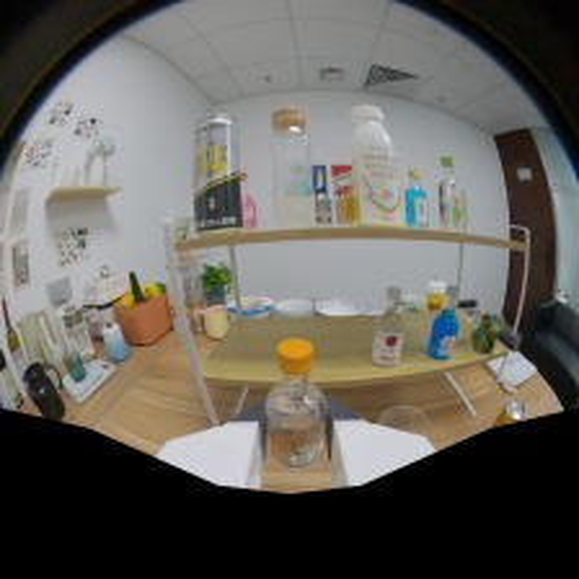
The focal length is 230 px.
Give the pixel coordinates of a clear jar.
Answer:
(293, 169)

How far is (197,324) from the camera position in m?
0.71

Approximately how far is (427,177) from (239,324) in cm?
228.0

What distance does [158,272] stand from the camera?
1228mm

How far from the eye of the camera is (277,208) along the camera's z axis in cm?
21.8

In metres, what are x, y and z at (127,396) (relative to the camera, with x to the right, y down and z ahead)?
(-0.387, 0.253, 0.389)

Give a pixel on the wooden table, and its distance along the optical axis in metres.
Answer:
(156, 401), 0.393 metres

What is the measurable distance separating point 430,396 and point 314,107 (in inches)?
93.59

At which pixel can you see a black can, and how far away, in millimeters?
(218, 174), 204 millimeters

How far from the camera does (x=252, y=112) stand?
1691mm

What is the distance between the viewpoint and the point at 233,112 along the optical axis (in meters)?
1.70

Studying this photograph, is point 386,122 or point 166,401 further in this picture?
point 386,122

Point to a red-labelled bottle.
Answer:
(389, 337)

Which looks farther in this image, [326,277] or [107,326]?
[326,277]

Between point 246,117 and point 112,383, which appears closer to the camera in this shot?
point 112,383

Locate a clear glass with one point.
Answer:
[404,420]

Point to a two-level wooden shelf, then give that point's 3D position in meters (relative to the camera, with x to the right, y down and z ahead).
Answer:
(350, 236), at (0.055, -0.050, 0.197)

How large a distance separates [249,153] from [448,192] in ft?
6.84

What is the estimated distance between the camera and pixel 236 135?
0.676ft

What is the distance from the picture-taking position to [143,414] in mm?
346

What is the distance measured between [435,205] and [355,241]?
0.95m

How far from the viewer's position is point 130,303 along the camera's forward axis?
614 millimetres

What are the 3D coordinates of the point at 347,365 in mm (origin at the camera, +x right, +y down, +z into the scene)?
(74, 95, 271)
